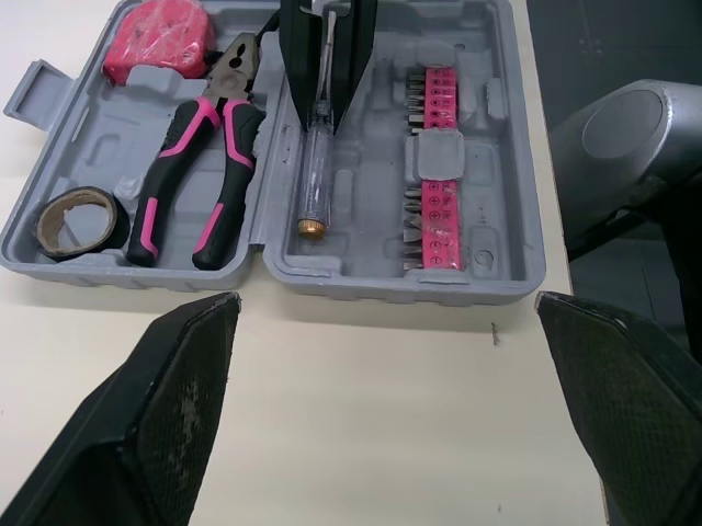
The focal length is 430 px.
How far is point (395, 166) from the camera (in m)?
0.221
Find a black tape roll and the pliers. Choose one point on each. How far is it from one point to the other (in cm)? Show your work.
Black tape roll: pixel (49, 224), depth ≈ 20.7 cm
Pliers: pixel (199, 117), depth ≈ 22.3 cm
Offset in the image plane ≈ 8.8 cm
Depth offset = 22.3 - 20.7 = 1.6 cm
Straight-line distance = √(offset in the image plane² + depth offset²) = √(8.8² + 1.6²) = 8.9 cm
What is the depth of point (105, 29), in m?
0.260
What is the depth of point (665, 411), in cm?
6.1
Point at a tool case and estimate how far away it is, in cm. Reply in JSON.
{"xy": [105, 128], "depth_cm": 24.4}
